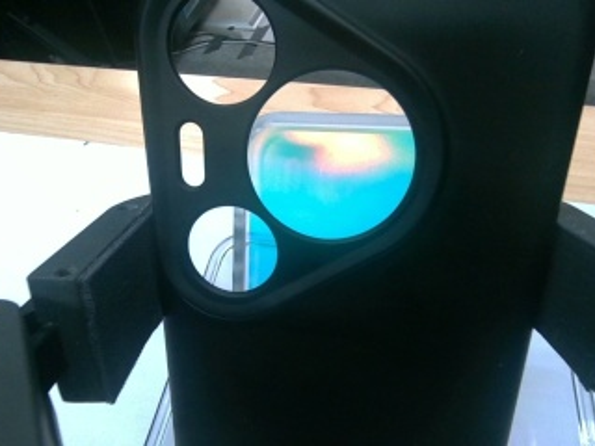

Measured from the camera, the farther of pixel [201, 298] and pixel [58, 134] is pixel [58, 134].
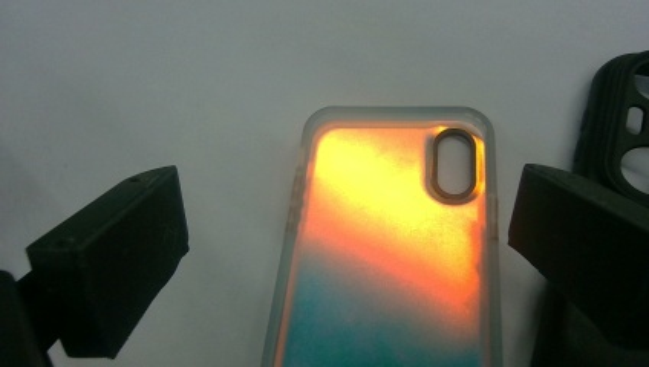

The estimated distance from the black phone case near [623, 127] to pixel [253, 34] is 6.5 inches.
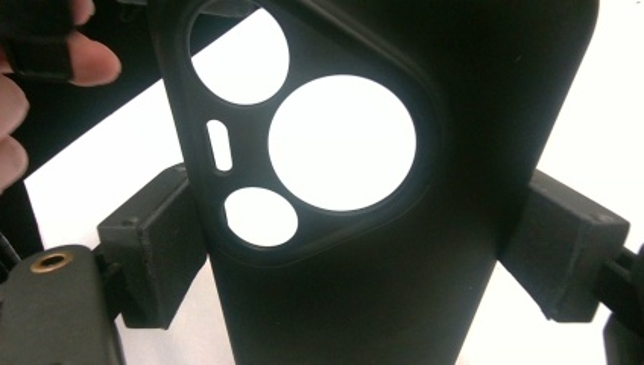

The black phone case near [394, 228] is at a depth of 3.1 inches.
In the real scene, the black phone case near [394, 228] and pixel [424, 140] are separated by 0.9 inches, point to point.
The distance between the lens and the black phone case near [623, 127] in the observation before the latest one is 4.4 inches.
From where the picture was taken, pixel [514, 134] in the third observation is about 2.7 inches away.
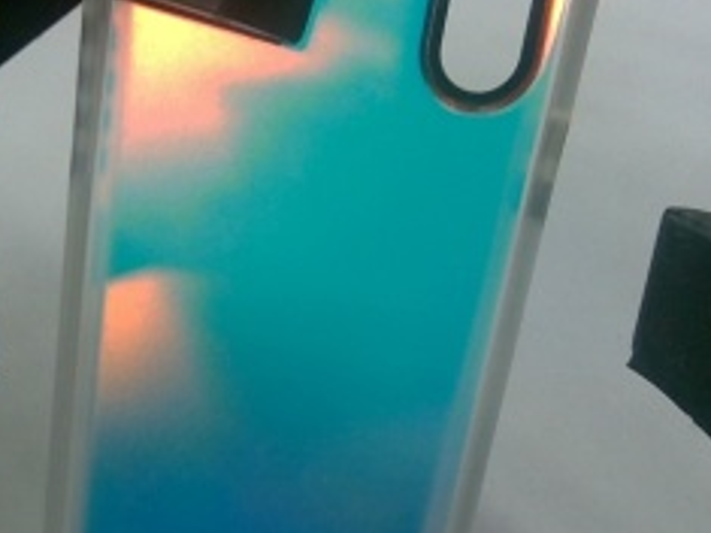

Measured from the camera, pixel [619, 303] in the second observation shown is 2.5 inches away.
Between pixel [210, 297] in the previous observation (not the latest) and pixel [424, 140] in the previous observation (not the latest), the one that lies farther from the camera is pixel [210, 297] in the previous observation (not the latest).
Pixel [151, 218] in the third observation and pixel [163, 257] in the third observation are 0.4 inches apart.
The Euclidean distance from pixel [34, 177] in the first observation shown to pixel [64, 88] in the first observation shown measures 5.0 inches.
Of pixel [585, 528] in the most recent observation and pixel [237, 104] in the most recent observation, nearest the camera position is pixel [237, 104] in the most recent observation.
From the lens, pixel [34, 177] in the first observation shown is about 10.0 inches away.
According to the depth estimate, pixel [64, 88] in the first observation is 13.5 inches from the camera.
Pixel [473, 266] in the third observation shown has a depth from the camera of 3.3 inches.
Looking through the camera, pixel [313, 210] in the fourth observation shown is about 4.1 inches away.
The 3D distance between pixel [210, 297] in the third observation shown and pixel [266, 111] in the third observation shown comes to 7.6 inches.
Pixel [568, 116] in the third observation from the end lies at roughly 5.1 inches from the camera.
